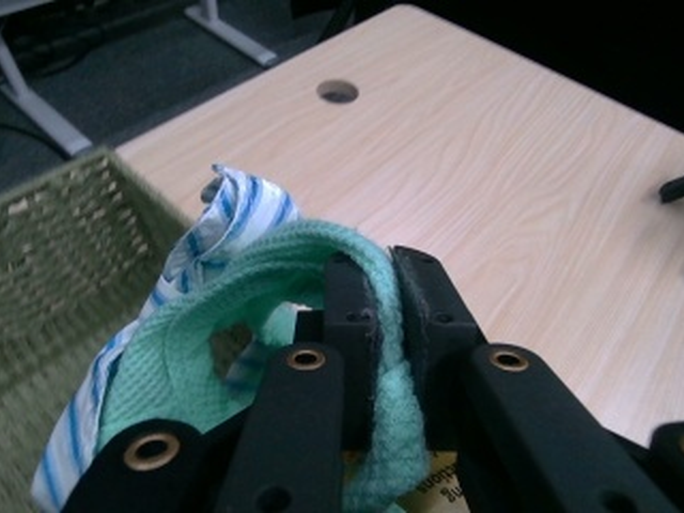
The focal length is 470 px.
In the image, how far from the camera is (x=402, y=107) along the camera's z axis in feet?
1.764

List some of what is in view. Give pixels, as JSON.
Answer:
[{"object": "blue-and-white striped cloth", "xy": [238, 221]}, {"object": "green cloth", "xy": [281, 325]}]

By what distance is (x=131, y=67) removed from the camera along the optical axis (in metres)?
1.636

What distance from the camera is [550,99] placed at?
1.892 ft

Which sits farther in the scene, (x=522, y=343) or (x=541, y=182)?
(x=541, y=182)

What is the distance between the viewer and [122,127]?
1.448 meters

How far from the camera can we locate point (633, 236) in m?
0.451

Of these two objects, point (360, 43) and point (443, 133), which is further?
point (360, 43)

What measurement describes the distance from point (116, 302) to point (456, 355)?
0.333 metres

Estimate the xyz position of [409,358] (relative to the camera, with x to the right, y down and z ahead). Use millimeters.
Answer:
(13, 20, 90)

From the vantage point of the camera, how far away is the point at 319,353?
0.073m

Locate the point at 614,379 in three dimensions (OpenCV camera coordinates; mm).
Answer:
(211, 95, 358)

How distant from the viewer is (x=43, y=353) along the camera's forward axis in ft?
1.058

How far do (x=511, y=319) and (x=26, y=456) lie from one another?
14.03 inches

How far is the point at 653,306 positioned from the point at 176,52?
177.4cm

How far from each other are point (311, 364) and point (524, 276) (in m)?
0.375

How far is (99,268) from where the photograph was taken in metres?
0.344

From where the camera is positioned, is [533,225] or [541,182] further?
[541,182]
